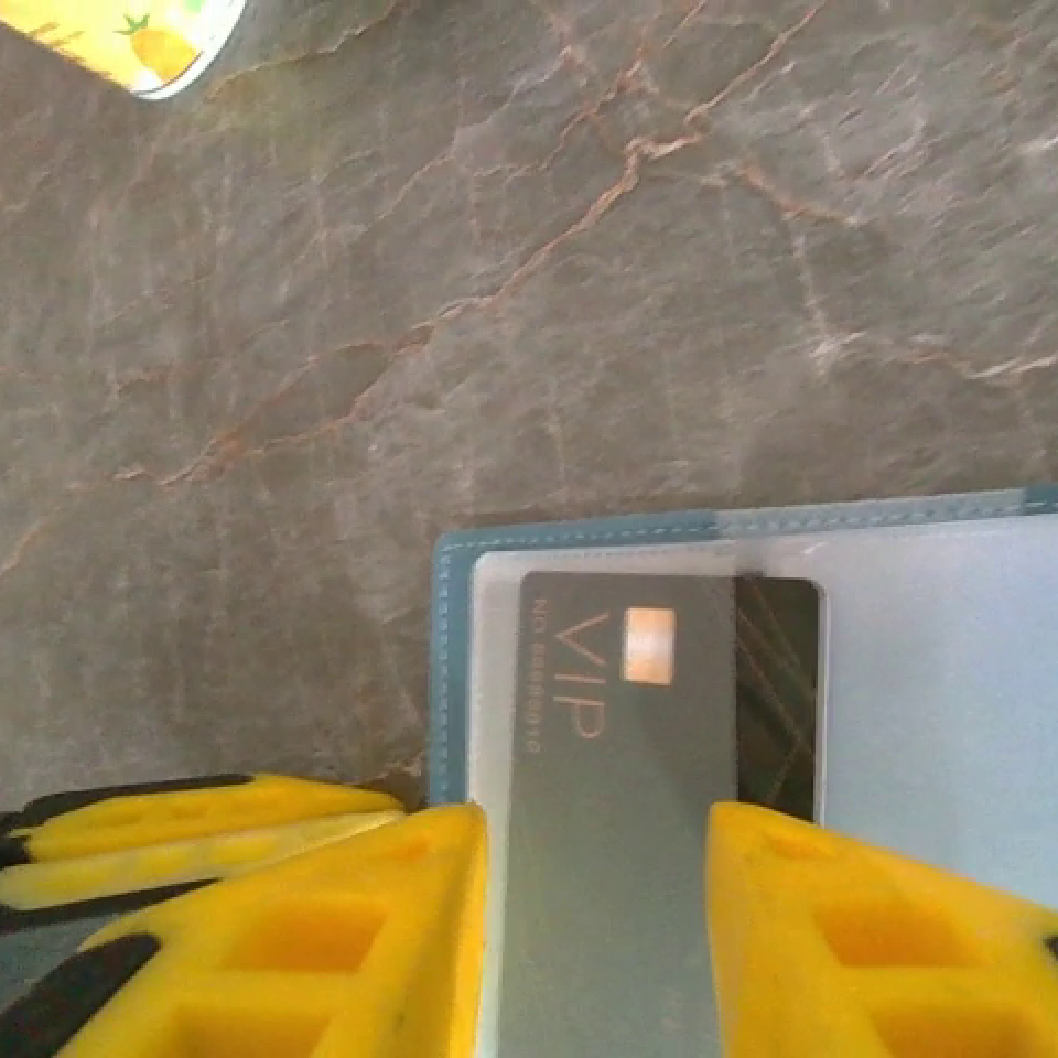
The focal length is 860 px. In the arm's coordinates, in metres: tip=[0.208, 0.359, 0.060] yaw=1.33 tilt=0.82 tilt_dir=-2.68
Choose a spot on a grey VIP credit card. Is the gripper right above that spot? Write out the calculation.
Grey VIP credit card: at (624, 728)
Going straight down, the gripper lands at: (729, 801)
Error right in the image ~ -0.018 m
Error up in the image ~ 0.009 m
Image right, in the arm's axes = (cos(yaw), sin(yaw)) = (cos(1.33), sin(1.33)) = (0.238, 0.971)
Image up, in the arm's axes = (-sin(yaw), cos(yaw)) = (-0.971, 0.238)
Move = error right * image right + error up * image up = -0.018 * (0.238, 0.971) + 0.009 * (-0.971, 0.238) = (-0.013, -0.015) m
Goal = tip + move = (0.208, 0.359) + (-0.013, -0.015) = (0.195, 0.344) m
Length of the move = sqrt((-0.013)**2 + (-0.015)**2) = 0.01985 m
Lined up (within 0.02 m)? 0.01985 < 0.02, so yes
